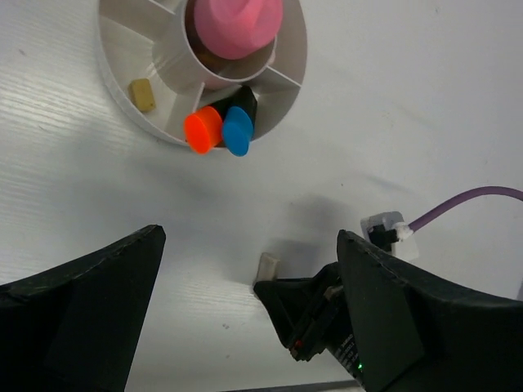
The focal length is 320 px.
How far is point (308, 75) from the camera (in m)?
0.360
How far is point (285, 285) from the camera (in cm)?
32.7
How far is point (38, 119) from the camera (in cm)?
25.2
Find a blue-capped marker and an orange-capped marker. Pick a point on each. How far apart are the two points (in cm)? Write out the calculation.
Blue-capped marker: pixel (239, 122), depth ≈ 21.6 cm
Orange-capped marker: pixel (202, 126), depth ≈ 20.1 cm
Gap in the image plane ≈ 2.3 cm
Depth gap = 21.6 − 20.1 = 1.5 cm
Distance = √(gap in the image plane² + depth gap²) = √(2.3² + 1.5²) = 2.7 cm
